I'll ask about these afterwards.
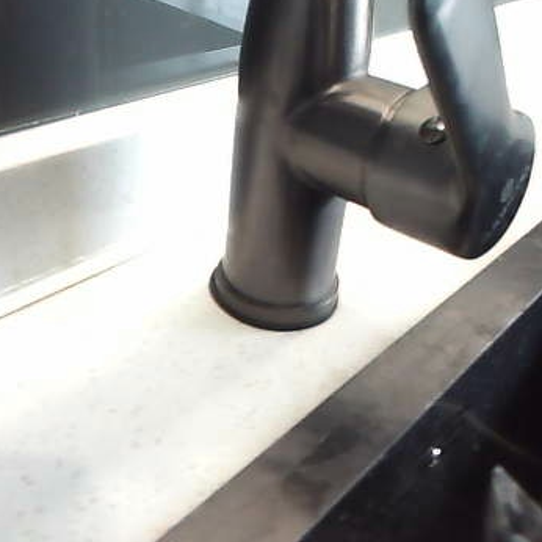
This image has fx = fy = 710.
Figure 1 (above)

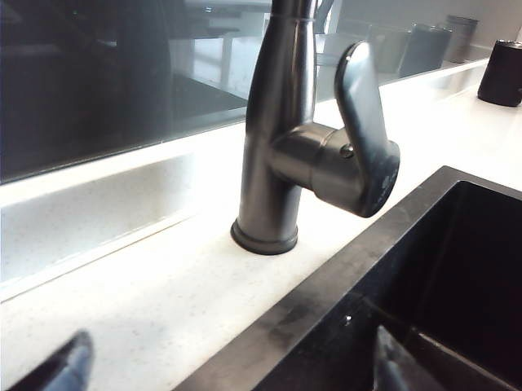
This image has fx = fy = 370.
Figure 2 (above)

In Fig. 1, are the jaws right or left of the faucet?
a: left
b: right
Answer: a
